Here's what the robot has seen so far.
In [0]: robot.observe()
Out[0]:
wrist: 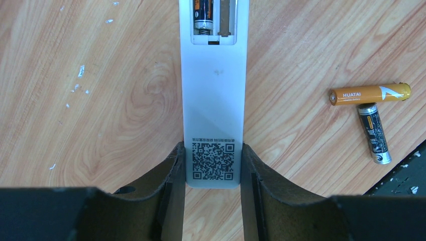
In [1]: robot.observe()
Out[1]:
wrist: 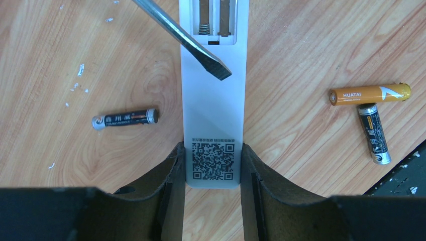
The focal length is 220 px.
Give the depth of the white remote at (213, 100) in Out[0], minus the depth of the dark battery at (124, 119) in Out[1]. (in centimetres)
-2.2
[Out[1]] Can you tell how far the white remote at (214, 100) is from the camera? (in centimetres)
12.0
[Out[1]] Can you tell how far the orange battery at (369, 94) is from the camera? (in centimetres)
12.8
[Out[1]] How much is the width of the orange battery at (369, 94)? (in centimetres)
1.0
